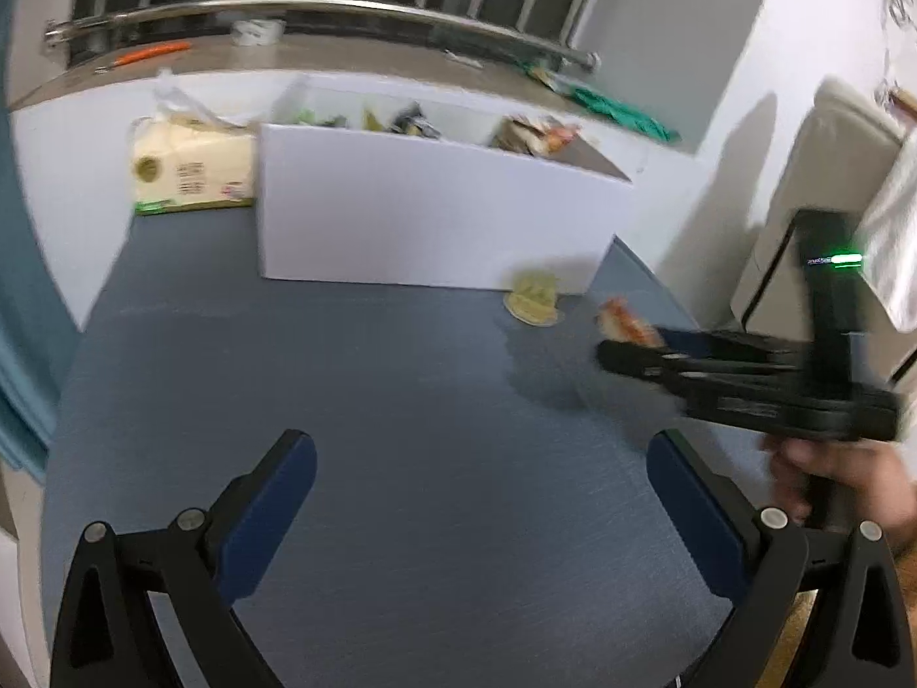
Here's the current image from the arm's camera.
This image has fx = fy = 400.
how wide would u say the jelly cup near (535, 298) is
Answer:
4.5 centimeters
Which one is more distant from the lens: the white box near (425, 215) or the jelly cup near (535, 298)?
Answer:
the jelly cup
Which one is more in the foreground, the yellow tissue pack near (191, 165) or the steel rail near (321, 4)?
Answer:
the yellow tissue pack
